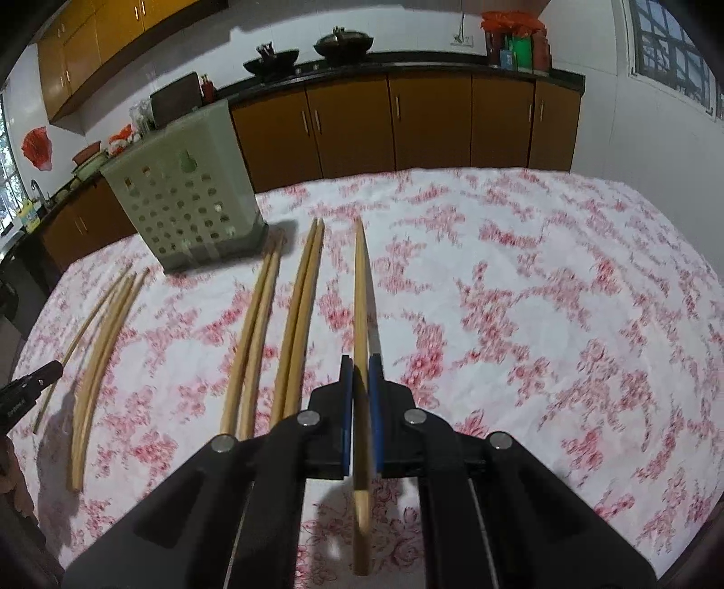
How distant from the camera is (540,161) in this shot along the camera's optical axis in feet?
4.12

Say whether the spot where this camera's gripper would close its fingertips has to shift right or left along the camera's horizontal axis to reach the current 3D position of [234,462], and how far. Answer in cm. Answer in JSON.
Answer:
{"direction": "left", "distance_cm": 3.2}

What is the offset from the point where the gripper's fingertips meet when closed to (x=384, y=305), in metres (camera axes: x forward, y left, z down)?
(0.064, -0.016, -0.030)

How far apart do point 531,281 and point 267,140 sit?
1363 millimetres

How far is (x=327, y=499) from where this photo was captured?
0.363 ft

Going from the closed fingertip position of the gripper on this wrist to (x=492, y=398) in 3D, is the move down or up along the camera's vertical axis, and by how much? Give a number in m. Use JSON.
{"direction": "down", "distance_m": 0.021}

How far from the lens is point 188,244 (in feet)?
0.78

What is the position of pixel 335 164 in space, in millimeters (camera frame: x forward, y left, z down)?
(1301, 124, -663)

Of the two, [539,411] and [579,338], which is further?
[579,338]

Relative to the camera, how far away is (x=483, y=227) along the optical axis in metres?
0.24

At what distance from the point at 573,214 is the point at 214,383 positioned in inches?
15.75

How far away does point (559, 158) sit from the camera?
1226 millimetres

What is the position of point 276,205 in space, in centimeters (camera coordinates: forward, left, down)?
(31.9, 10.3, -11.0)

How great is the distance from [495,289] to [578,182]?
1.083ft

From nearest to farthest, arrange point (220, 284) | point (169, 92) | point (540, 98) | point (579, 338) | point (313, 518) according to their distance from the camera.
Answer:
point (313, 518) < point (579, 338) < point (220, 284) < point (540, 98) < point (169, 92)

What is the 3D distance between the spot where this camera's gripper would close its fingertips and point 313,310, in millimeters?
82

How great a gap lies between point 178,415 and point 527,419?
21.7 centimetres

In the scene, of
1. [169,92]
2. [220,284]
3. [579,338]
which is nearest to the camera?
[579,338]

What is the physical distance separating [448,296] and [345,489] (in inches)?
5.56

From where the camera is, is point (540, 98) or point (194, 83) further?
point (194, 83)

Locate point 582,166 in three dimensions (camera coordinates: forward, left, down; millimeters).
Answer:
(1152, -1354, -790)

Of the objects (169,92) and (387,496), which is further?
(169,92)

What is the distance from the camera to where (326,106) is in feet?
3.51

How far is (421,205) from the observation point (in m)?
0.28

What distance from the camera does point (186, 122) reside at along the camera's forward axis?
0.482ft

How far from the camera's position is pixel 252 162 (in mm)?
1238

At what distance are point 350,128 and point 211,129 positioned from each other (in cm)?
120.8
